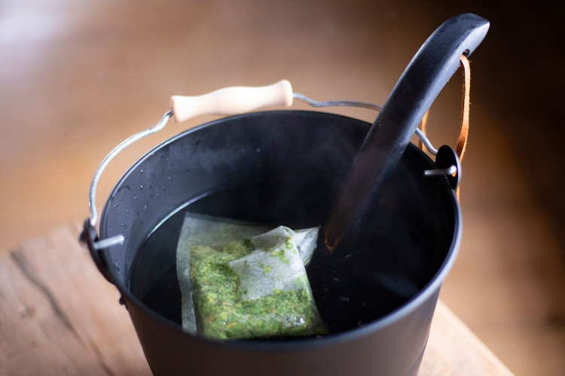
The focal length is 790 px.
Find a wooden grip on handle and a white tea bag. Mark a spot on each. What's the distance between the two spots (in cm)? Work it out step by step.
Wooden grip on handle: pixel (231, 101), depth: about 62.4 cm
White tea bag: pixel (245, 279), depth: about 58.0 cm
Offset across the image: about 13.6 cm
Depth offset = 62.4 - 58.0 = 4.4 cm
Distance = sqrt(offset across the image^2 + depth offset^2) = sqrt(13.6^2 + 4.4^2) = 14.3 cm
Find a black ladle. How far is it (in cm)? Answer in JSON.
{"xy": [397, 129], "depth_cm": 56.0}
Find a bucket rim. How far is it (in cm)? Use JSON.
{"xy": [301, 342], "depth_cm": 45.8}
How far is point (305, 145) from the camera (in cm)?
69.2
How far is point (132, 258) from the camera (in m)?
0.633
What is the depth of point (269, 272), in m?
0.576
